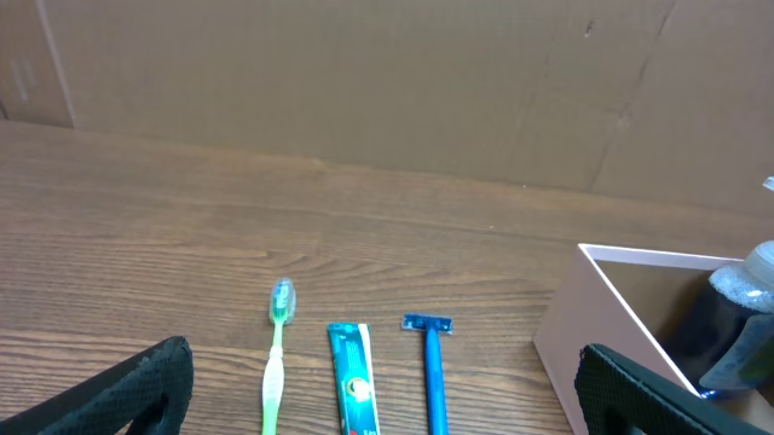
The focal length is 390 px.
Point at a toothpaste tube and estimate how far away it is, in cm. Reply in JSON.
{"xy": [351, 338], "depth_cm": 30.1}
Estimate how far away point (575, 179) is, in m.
0.63
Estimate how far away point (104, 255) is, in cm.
35.4
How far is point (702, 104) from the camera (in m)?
0.57
